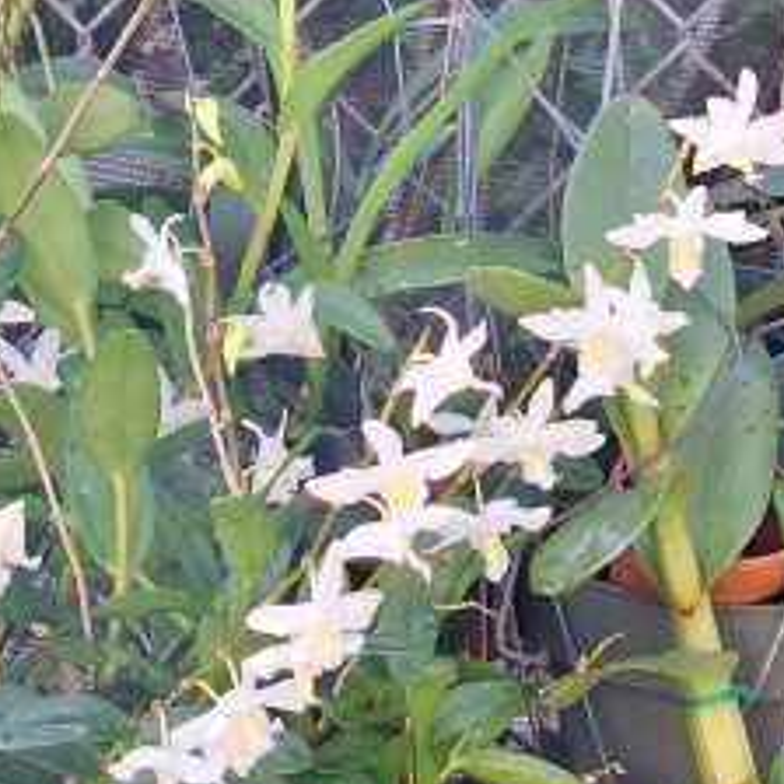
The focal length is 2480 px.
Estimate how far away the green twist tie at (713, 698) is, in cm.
132.3
